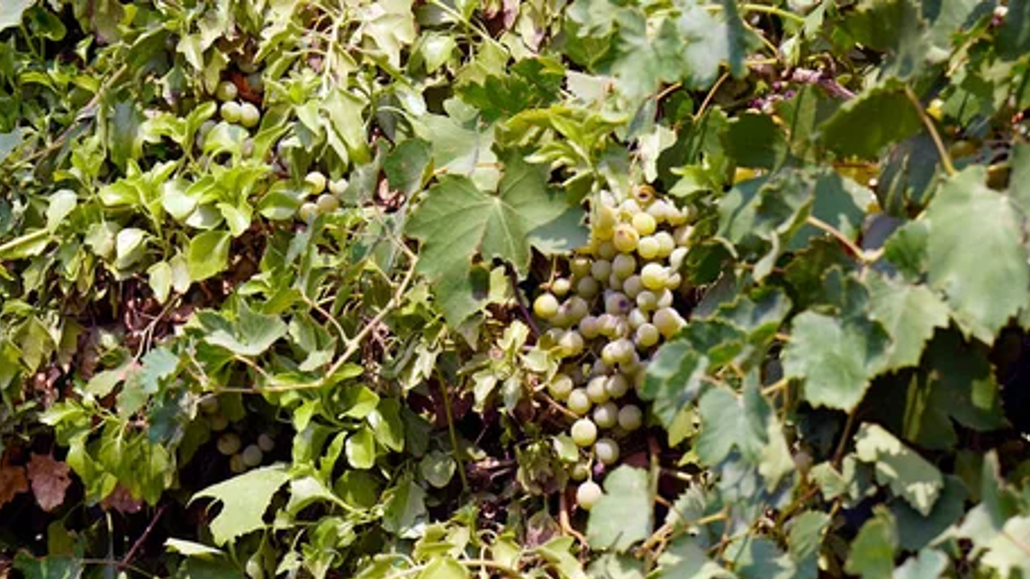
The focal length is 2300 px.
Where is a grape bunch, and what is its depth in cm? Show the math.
Location: (613, 322)
Edges: (577, 503), (644, 186)
Apparent size = √((644 - 577)² + (503 - 186)²) = 324 px
Real size ≈ 20.5 cm
Distance = focal length × real size / apparent size = 2300 × 20.5 / 324 = 145.5 cm
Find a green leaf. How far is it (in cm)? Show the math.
Location: (979, 258)
Edges: (961, 173), (992, 338)
Apparent size = √((992 - 961)² + (338 - 173)²) = 168 px
Real size ≈ 8.6 cm
Distance = focal length × real size / apparent size = 2300 × 8.6 / 168 = 117.7 cm
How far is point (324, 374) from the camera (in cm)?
153.0
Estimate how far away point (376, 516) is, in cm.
151.9
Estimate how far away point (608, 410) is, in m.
1.46
